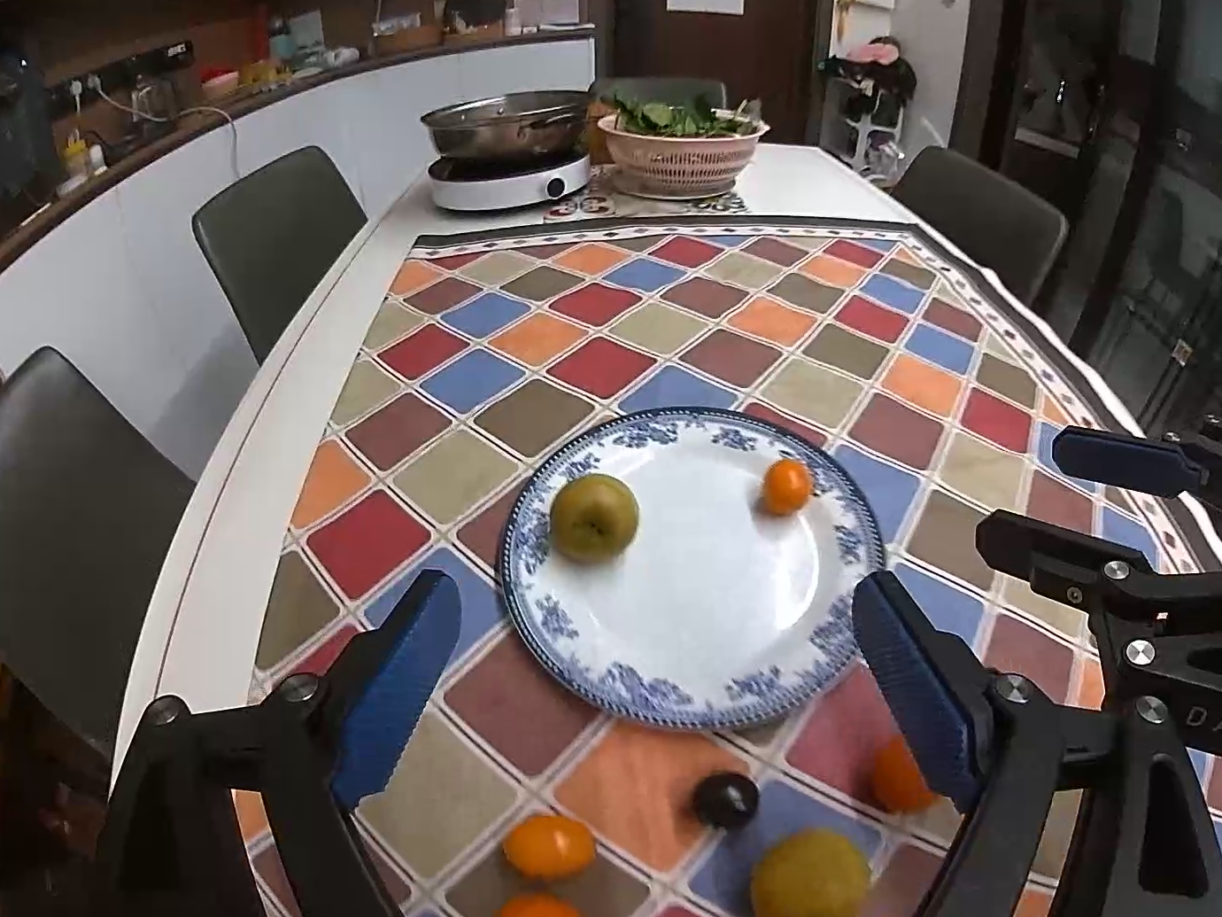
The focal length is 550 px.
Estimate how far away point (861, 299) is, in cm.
54.1
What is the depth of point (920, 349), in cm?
47.3
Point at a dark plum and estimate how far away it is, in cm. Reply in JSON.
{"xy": [727, 800], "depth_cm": 18.7}
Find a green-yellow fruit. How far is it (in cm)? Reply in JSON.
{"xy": [594, 516], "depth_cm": 28.0}
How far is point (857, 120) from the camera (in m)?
1.800
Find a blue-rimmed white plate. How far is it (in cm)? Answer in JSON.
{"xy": [707, 581], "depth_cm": 29.2}
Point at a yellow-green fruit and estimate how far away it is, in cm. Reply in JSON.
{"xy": [809, 880], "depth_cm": 14.4}
